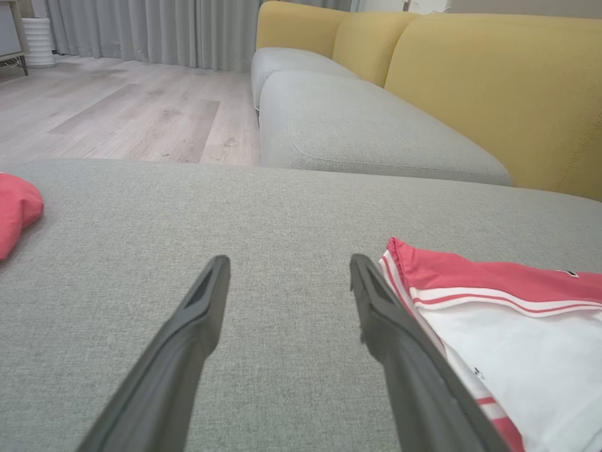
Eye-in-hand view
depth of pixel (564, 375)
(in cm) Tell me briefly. Maybe 19.6 centimetres.
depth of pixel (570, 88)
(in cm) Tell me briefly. Maybe 66.6 centimetres.
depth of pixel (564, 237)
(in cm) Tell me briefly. Maybe 38.3 centimetres.
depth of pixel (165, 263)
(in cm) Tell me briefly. Maybe 24.7 centimetres.
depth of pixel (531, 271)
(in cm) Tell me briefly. Maybe 27.1 centimetres.
